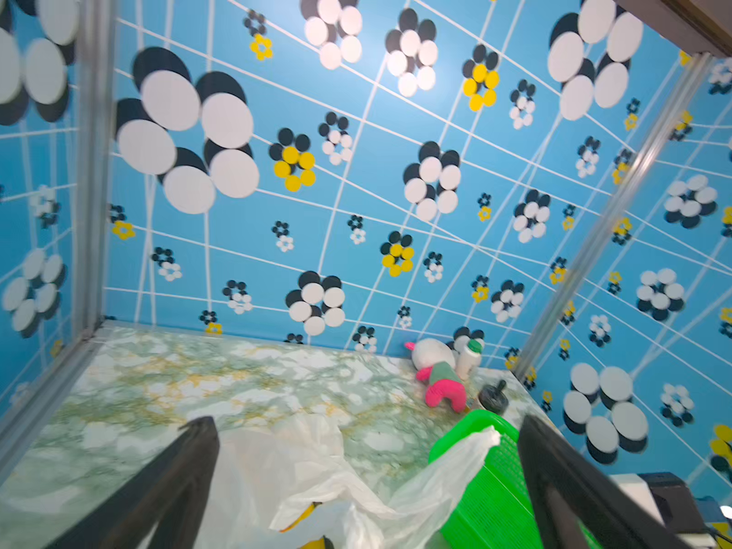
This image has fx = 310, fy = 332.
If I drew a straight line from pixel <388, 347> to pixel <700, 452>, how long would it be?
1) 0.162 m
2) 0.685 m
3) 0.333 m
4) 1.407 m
2
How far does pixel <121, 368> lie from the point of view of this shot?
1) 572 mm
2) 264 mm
1
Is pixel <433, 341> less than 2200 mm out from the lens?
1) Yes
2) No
1
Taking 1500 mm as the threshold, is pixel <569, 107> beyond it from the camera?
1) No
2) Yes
1
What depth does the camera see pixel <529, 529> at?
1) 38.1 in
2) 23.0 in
2
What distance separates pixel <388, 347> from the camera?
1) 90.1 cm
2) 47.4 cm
1
